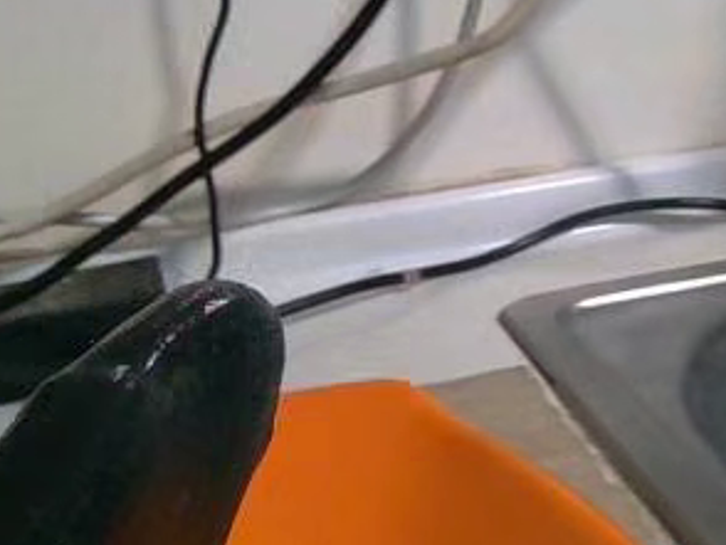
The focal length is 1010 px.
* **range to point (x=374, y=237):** 48.6 cm
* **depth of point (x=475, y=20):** 43.8 cm
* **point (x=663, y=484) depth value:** 29.8 cm
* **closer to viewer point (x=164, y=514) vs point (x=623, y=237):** Point (x=164, y=514)
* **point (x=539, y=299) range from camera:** 43.9 cm
